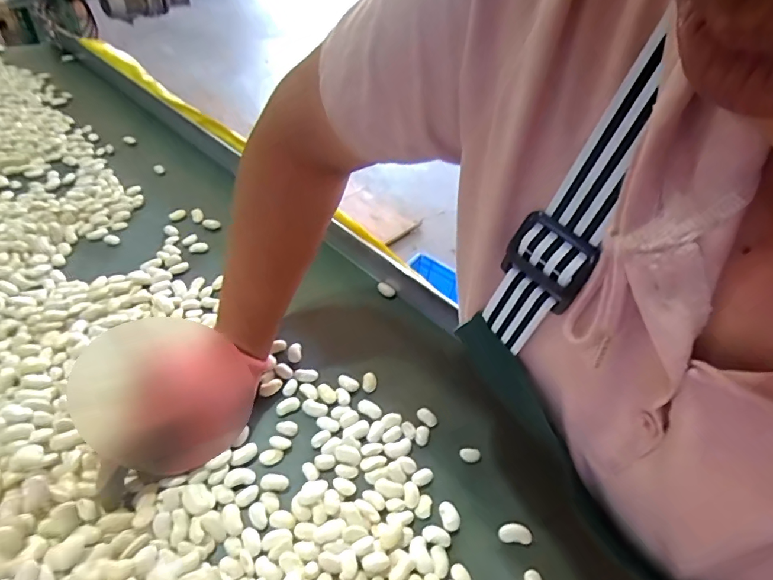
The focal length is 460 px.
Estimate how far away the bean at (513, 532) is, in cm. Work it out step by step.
Edges: (497, 532), (532, 536)
Real size ≈ 2.7 cm
Size in the image = √((532 - 497)² + (536 - 532)²) = 35 px
Depth = focal length · real size / size in the image = 460 · 2.7 / 35 = 35.5 cm
